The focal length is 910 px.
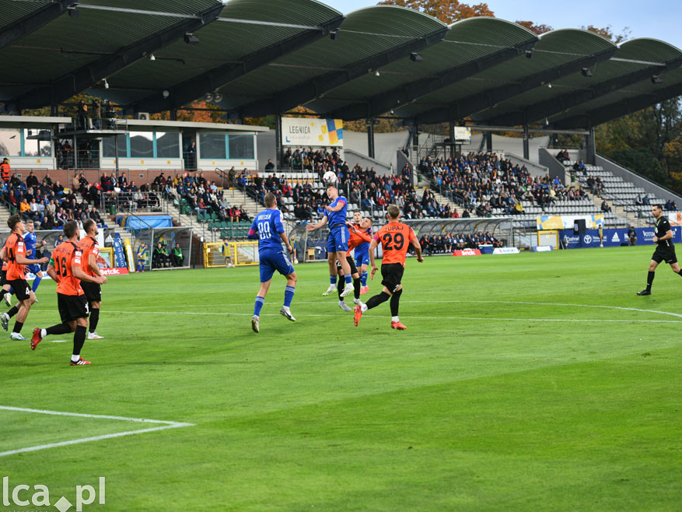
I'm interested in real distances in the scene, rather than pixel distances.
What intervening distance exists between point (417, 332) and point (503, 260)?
105ft

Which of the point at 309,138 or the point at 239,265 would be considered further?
the point at 309,138

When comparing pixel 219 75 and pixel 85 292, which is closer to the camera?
pixel 85 292

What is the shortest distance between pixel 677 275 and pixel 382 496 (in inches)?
904

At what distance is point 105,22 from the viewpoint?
4458 centimetres

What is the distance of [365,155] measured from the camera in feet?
235

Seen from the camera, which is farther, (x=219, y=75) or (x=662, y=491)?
(x=219, y=75)

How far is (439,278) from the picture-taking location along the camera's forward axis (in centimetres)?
2981

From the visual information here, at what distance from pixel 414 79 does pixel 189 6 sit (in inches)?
935

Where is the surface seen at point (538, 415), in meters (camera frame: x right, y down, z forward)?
(1.67, 1.35, 7.74)

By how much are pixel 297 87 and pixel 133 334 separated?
158 ft

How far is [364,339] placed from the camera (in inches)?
539

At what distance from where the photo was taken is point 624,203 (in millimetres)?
78320

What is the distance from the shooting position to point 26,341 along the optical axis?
49.3 feet

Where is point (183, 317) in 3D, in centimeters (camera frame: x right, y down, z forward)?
(-315, 124, 1831)

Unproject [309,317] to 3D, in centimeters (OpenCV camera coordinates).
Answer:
(-60, 117, 1753)

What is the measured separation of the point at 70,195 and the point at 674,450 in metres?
45.9

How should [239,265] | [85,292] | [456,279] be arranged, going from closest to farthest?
[85,292] → [456,279] → [239,265]

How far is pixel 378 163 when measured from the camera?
6915 cm

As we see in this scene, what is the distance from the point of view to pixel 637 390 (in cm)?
881

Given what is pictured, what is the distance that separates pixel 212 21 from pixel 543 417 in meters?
41.2

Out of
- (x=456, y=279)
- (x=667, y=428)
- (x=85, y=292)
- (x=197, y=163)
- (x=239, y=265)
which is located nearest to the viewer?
(x=667, y=428)

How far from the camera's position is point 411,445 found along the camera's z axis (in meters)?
6.81
